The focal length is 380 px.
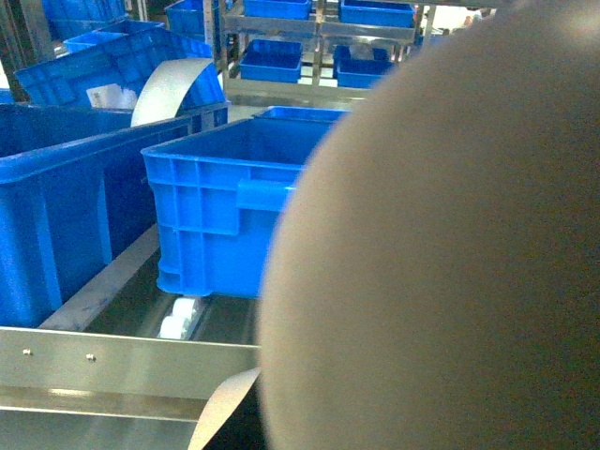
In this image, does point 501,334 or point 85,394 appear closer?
point 501,334

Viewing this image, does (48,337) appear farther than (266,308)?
Yes

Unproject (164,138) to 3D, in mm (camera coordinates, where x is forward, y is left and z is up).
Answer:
(594, 220, 148)

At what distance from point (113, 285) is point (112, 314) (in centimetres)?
4.2

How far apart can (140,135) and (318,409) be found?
0.506m

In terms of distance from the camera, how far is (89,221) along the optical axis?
422 mm

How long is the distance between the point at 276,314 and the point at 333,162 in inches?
1.05

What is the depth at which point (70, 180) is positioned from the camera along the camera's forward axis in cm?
37.8

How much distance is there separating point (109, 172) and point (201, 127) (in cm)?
35.9

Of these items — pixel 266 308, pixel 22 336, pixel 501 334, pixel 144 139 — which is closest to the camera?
pixel 501 334

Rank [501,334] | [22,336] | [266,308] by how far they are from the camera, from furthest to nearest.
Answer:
1. [22,336]
2. [266,308]
3. [501,334]

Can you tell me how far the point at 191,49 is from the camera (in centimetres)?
82.8

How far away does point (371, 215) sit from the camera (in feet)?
0.169

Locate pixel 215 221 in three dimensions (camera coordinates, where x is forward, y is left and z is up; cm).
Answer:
(39.2, 9.3, 1.1)

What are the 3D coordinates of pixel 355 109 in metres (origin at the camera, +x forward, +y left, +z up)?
(0.067, -0.009, 0.022)

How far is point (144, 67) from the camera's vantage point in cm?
72.5

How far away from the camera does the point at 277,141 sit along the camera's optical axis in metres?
0.741

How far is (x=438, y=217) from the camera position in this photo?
0.047 metres

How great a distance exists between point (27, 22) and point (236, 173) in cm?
93.6

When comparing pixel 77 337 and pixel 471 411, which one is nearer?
pixel 471 411

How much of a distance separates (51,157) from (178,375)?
232mm

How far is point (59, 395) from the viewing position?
366 millimetres

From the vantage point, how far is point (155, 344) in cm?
34.5
